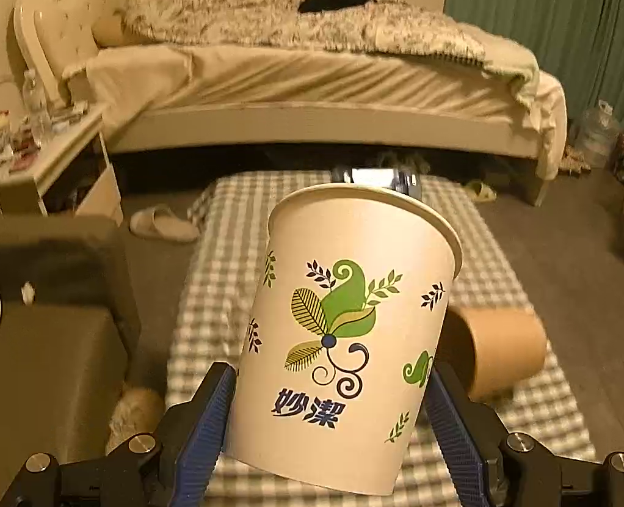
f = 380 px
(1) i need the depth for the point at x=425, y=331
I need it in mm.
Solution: 102 millimetres
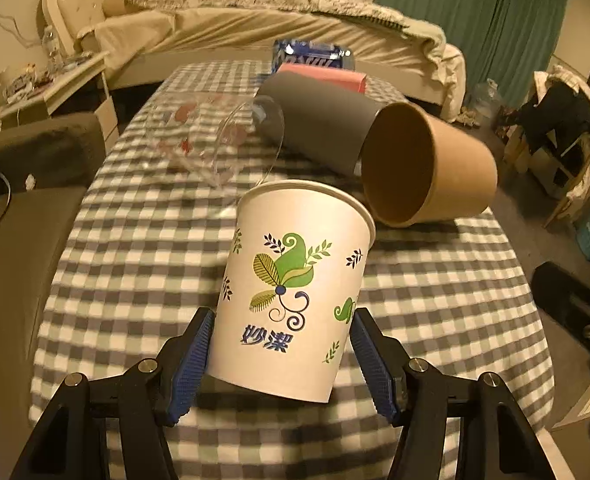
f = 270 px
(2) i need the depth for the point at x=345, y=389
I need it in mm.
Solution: 125 millimetres
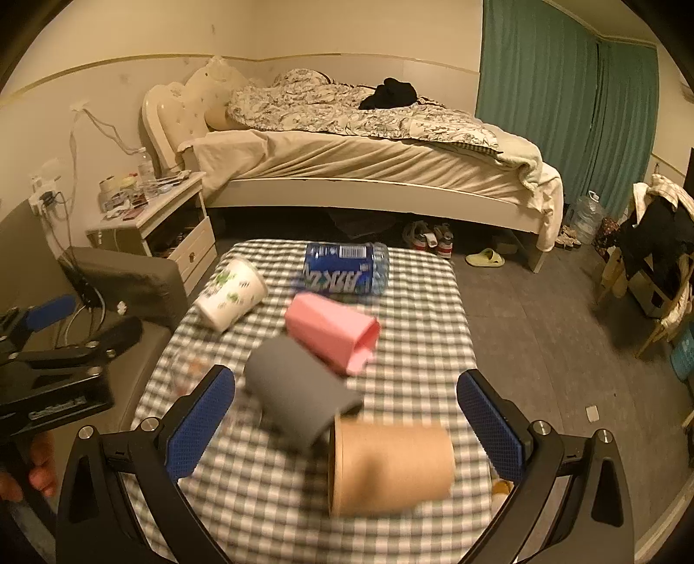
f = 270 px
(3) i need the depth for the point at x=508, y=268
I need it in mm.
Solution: 1332 millimetres
